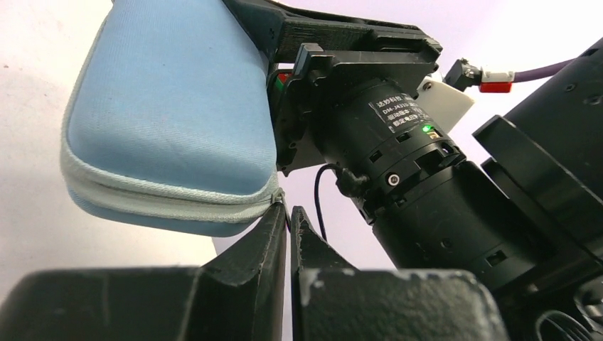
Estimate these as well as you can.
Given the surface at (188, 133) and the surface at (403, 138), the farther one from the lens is the surface at (403, 138).
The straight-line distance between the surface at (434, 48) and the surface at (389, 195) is 92 mm.
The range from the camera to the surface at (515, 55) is 490 mm.
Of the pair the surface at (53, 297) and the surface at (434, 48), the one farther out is the surface at (434, 48).
